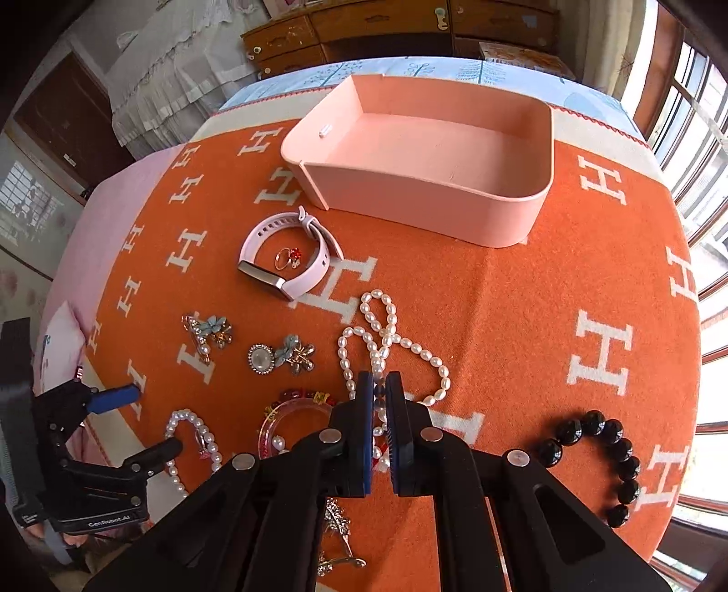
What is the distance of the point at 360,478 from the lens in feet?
0.21

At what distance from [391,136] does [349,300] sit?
15.2 cm

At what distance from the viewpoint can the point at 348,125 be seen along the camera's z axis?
0.22 meters

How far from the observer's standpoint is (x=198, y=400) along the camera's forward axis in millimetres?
167

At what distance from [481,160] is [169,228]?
12.80 inches

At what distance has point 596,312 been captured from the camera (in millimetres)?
129

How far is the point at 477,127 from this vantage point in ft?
0.63

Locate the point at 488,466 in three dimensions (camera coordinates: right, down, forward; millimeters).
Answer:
(31, 42, 64)

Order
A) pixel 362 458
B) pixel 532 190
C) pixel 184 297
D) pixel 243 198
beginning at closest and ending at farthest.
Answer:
pixel 362 458 < pixel 532 190 < pixel 184 297 < pixel 243 198

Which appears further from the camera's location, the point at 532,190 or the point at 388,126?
the point at 388,126

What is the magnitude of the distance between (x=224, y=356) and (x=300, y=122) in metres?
0.18

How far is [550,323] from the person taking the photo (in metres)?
0.14

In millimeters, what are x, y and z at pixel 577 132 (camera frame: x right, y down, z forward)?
(197, -176, 174)

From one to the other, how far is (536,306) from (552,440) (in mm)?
74

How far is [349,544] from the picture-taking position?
118 mm

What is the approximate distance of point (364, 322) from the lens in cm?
15.9

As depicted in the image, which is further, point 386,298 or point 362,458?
point 386,298

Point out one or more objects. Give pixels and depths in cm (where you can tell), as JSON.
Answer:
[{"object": "rice-pearl necklace", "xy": [387, 328]}, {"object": "black bead bracelet", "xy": [605, 455]}, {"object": "empty pink box", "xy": [500, 213], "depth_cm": 12.5}, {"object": "pink smartwatch", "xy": [291, 259], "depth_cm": 18.3}, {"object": "wooden dresser", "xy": [387, 27]}]
